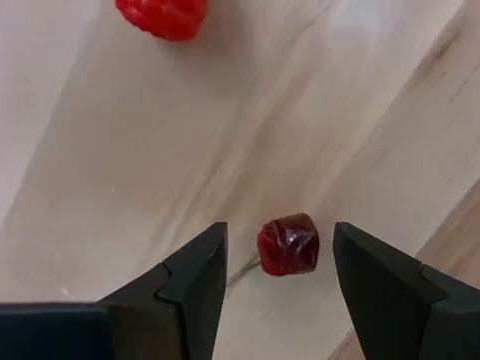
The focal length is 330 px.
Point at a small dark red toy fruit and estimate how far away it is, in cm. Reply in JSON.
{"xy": [287, 238], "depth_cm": 10.6}
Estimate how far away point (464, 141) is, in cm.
10.9
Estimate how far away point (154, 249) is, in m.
0.11
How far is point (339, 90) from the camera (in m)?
0.10
